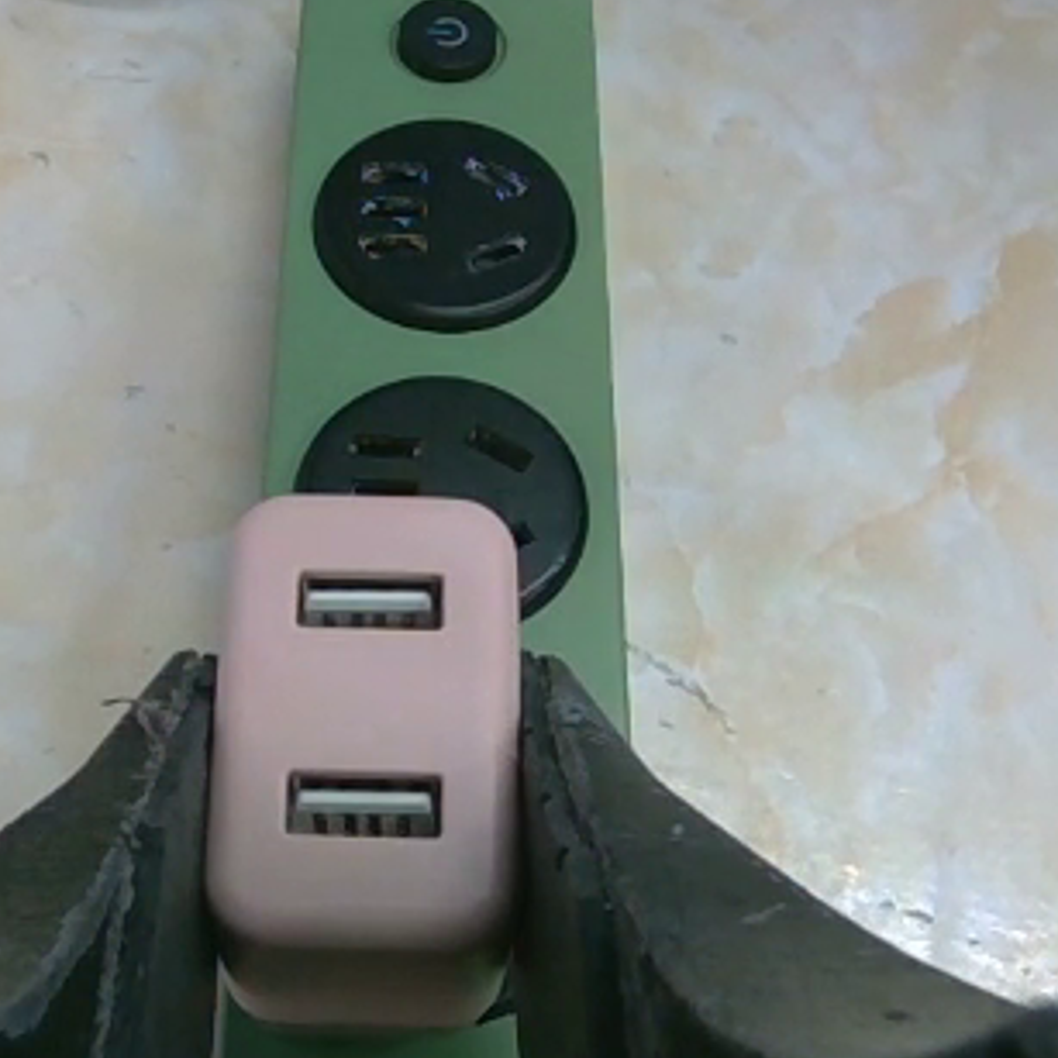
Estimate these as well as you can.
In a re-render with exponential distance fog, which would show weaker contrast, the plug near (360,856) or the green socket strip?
The green socket strip
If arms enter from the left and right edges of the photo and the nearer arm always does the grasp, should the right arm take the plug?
No
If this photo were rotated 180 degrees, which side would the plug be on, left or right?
Right
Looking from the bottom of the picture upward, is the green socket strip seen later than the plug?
Yes
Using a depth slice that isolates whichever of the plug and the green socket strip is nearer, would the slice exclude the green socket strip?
Yes
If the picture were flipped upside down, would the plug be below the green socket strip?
No
